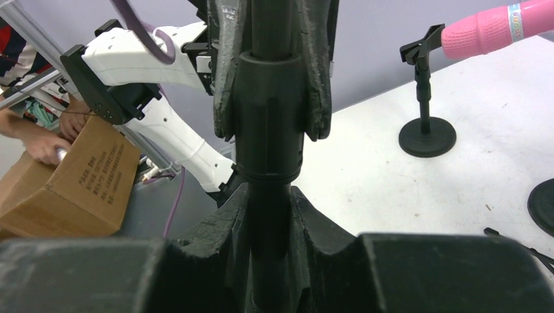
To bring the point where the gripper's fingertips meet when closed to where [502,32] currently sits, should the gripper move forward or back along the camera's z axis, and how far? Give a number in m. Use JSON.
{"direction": "forward", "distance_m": 0.130}

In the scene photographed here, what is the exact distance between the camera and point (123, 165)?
0.84m

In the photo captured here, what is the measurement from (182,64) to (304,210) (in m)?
0.25

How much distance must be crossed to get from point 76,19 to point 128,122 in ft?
1.21

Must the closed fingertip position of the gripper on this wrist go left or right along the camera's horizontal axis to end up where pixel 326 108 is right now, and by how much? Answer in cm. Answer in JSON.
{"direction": "right", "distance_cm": 2.0}

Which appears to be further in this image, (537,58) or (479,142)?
(537,58)

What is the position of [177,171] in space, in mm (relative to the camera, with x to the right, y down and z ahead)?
(-300, 49, 871)

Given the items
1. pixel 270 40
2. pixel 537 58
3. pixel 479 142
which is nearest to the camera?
pixel 270 40

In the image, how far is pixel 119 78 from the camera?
0.37 meters

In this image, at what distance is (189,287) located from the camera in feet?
0.15

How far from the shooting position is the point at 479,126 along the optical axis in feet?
1.89

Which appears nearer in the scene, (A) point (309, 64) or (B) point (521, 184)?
(A) point (309, 64)

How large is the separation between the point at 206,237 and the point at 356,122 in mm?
695

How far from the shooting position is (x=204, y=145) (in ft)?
1.69

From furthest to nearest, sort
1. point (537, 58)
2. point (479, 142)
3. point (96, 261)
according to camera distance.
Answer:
point (537, 58), point (479, 142), point (96, 261)

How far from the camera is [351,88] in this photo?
0.80m

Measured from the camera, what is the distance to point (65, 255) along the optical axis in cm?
3.2

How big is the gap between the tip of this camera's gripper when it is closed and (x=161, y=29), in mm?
275

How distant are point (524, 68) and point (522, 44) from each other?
9.8 cm

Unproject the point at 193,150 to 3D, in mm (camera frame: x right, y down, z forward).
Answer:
(-143, -9, 499)

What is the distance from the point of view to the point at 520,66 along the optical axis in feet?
2.09

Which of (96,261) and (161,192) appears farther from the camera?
(161,192)

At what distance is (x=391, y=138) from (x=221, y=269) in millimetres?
648

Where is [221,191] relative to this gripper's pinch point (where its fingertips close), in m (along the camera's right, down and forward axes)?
(-0.097, 0.049, 0.387)

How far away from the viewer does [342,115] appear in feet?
2.51

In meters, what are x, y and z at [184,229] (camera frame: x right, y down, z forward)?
(-0.224, 0.182, 0.702)

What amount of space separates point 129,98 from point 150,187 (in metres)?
0.52
